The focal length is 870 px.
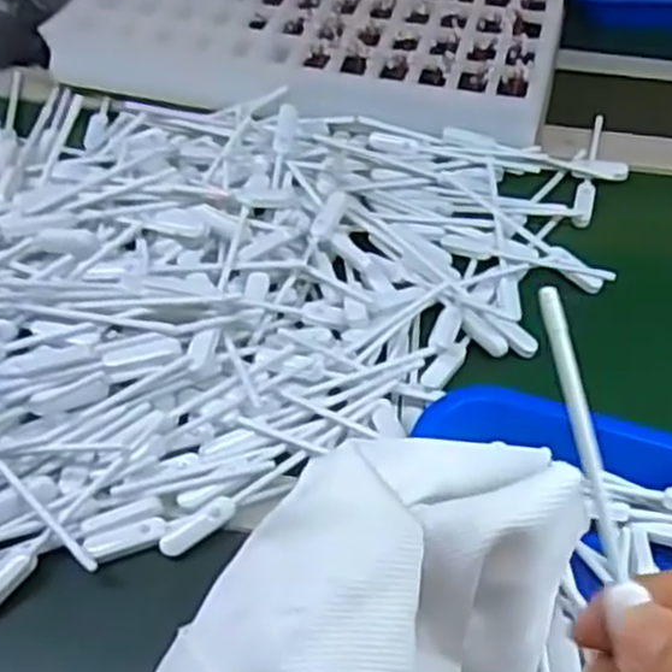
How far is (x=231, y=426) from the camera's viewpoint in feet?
1.76

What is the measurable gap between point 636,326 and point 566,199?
128 mm

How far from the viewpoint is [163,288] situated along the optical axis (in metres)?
0.58

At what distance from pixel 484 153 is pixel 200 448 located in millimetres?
347

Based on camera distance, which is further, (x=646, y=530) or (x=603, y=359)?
(x=603, y=359)

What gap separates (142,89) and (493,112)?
0.985ft

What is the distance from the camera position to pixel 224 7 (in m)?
0.83

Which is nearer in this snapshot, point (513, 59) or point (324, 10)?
point (513, 59)

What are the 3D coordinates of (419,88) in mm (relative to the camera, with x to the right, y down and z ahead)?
(73, -205, 739)

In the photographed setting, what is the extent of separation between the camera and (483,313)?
585 millimetres

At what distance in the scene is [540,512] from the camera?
1.042 feet

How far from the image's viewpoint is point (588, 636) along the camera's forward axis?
10.96 inches

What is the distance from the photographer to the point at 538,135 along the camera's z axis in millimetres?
735

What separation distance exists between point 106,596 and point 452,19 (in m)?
0.58

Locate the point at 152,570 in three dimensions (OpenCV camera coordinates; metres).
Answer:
(-0.099, 0.129, 0.486)

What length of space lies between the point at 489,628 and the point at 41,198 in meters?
0.45

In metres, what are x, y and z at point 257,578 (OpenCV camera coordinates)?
(-0.028, 0.089, 0.318)

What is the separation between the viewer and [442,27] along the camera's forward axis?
788 mm

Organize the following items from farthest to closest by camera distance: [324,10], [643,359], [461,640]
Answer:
[324,10]
[643,359]
[461,640]

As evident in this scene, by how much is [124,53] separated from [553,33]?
0.38 meters

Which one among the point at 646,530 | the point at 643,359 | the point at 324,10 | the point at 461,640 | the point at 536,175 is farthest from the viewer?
the point at 324,10

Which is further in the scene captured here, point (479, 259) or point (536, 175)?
point (536, 175)

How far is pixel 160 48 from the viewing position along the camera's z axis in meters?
0.80
